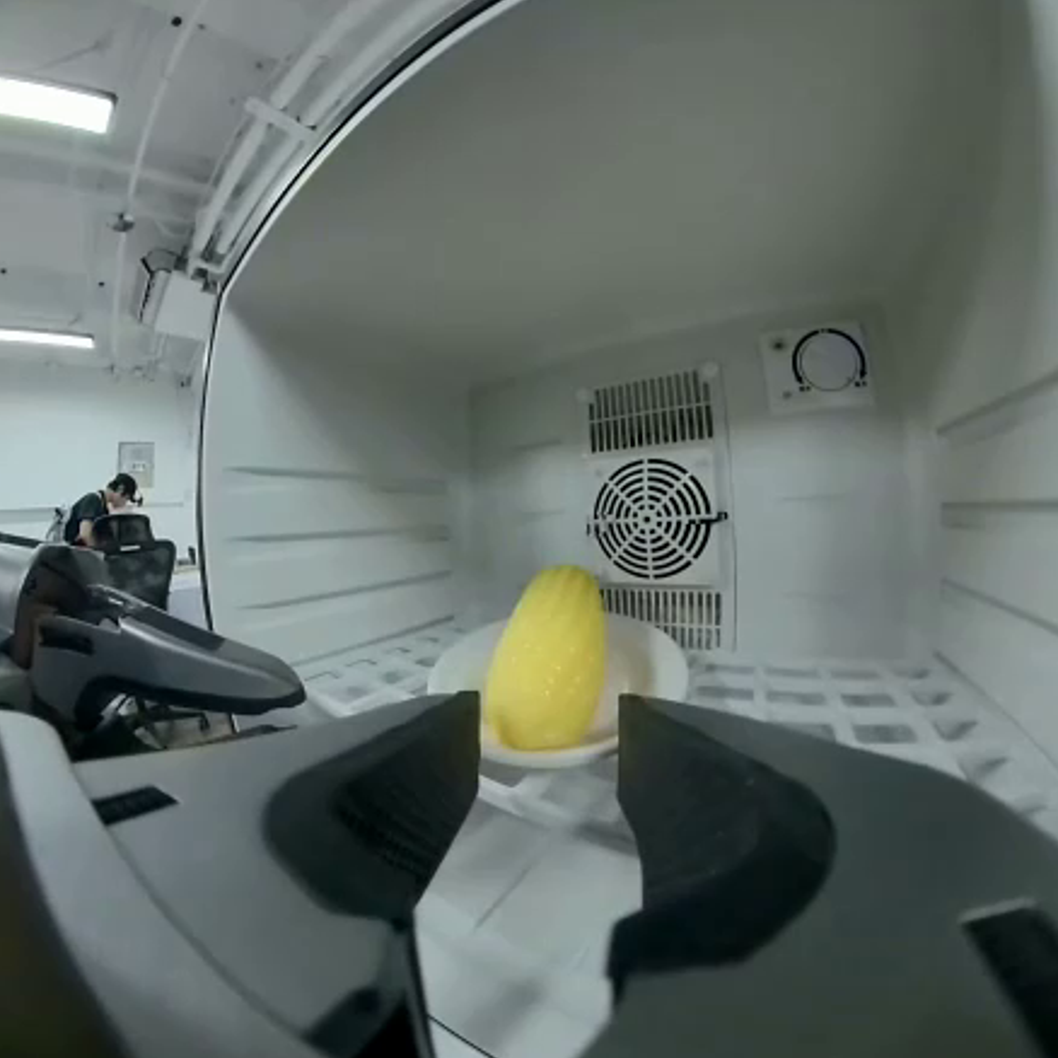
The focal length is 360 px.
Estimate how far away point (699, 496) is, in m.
0.222
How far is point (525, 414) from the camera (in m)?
0.295
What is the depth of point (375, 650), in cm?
23.4
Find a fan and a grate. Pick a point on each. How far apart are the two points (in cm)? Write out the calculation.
Fan: pixel (658, 518), depth ≈ 23.2 cm
Grate: pixel (849, 704), depth ≈ 12.7 cm
Offset in the image plane ≈ 10.6 cm
Depth offset = 23.2 - 12.7 = 10.5 cm
Total distance = sqrt(offset in the image plane^2 + depth offset^2) = sqrt(10.6^2 + 10.5^2) = 14.9 cm
